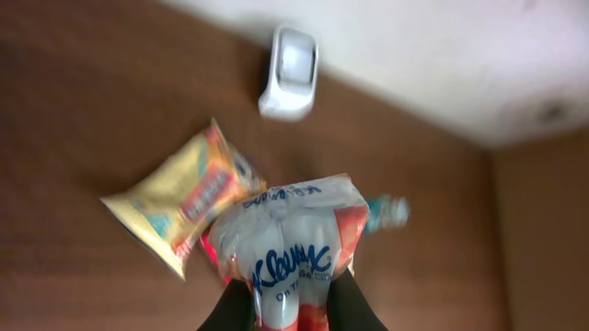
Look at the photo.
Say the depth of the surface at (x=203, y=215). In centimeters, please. 39.8cm.
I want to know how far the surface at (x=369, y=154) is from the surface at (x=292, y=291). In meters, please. Roughly 0.621m.
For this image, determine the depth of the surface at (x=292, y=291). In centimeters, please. 8.0cm or so.
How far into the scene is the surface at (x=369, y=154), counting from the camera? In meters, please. About 0.674m.
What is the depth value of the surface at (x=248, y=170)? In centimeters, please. Maybe 46.6cm.
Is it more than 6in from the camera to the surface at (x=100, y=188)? Yes.
